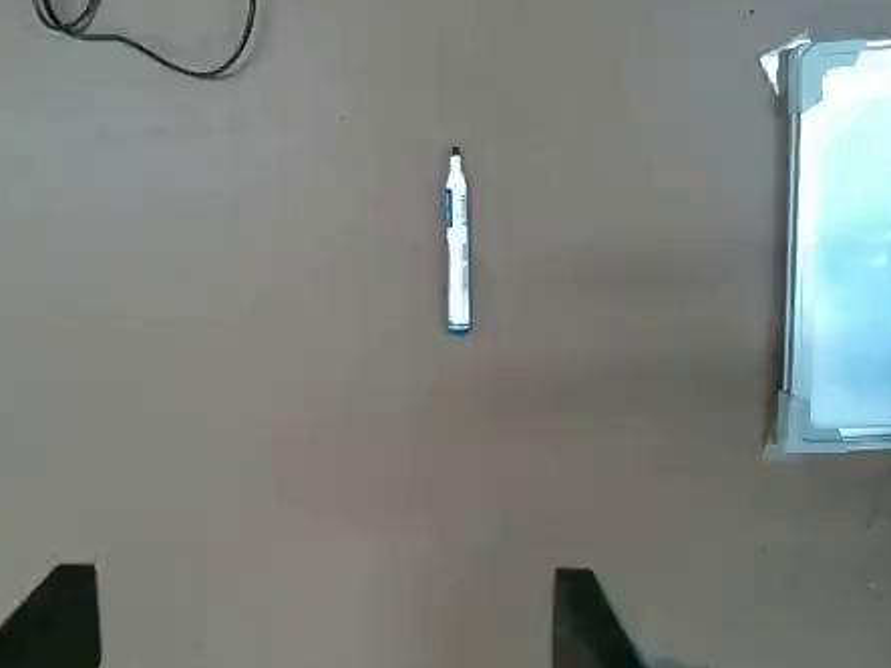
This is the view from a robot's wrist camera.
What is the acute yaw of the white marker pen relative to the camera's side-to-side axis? about 90°
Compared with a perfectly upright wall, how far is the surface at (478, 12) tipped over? about 90°
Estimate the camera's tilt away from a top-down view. about 10°
